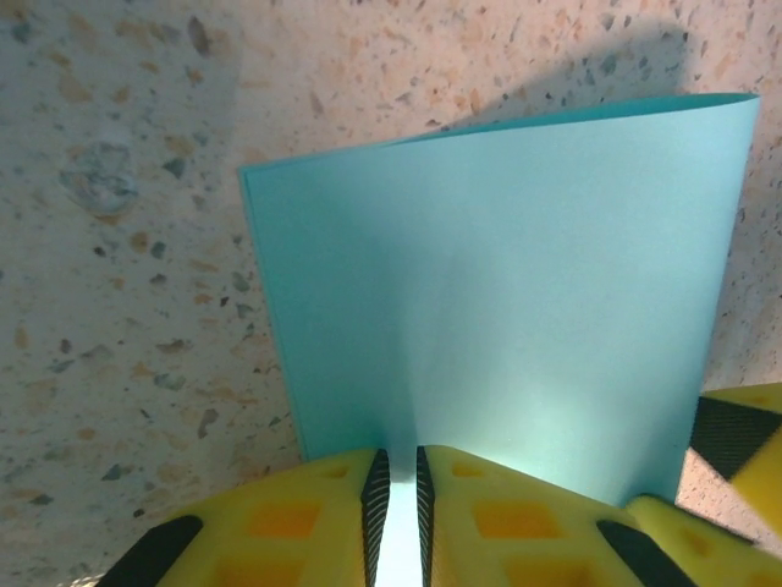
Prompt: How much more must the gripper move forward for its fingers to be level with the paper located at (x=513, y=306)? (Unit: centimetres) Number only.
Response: 1.3

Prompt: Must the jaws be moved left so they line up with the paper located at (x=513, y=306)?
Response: No.

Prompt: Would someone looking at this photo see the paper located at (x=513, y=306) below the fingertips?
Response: No.

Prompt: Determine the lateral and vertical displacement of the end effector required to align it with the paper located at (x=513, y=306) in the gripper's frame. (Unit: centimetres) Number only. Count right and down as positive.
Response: (2.2, -2.9)

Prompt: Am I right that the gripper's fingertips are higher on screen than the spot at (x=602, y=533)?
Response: Yes.

